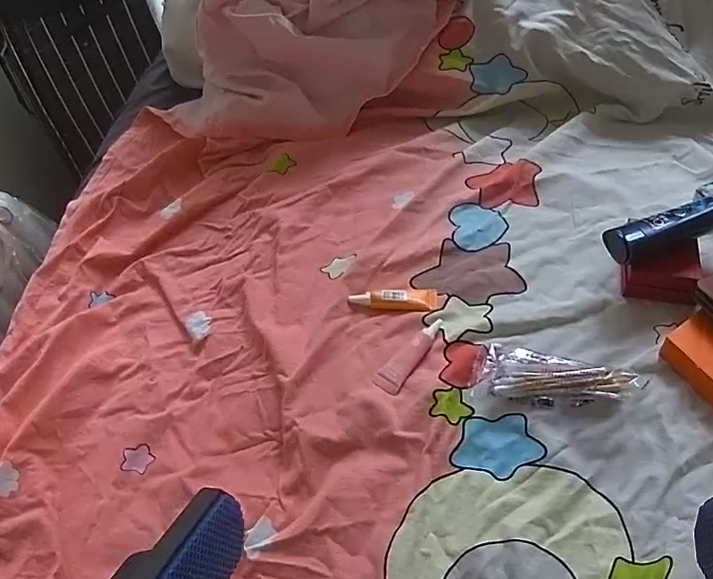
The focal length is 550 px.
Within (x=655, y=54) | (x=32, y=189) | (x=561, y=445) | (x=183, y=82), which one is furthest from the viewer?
(x=32, y=189)

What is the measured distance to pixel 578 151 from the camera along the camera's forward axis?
0.556m

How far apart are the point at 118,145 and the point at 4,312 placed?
266 mm

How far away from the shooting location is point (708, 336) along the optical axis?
369 mm

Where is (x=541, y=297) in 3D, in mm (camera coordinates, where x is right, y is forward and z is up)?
(157, 454, -6)

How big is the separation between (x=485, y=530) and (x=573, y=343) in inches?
6.66

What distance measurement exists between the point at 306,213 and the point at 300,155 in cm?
10.2

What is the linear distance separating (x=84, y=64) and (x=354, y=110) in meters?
0.599

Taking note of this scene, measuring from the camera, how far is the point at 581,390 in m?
0.382

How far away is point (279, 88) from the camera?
61.3 centimetres

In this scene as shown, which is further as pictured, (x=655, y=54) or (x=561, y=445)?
(x=655, y=54)

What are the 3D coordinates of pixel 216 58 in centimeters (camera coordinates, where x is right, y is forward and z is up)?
(-17.7, 61.0, 27.5)

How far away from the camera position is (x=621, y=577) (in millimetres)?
304

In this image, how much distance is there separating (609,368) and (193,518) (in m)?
0.371

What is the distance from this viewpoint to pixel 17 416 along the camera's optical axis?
17.24 inches

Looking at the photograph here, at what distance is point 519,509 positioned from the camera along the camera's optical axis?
35.1cm

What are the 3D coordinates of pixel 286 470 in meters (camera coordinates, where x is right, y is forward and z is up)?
(-0.057, 0.406, -0.136)

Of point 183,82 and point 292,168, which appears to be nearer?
point 292,168

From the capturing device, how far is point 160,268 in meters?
0.558

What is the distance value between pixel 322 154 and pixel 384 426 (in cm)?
33.4

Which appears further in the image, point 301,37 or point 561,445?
point 301,37

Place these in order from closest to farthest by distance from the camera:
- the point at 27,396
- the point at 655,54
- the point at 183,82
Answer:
1. the point at 27,396
2. the point at 655,54
3. the point at 183,82

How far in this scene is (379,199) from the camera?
1.819 ft
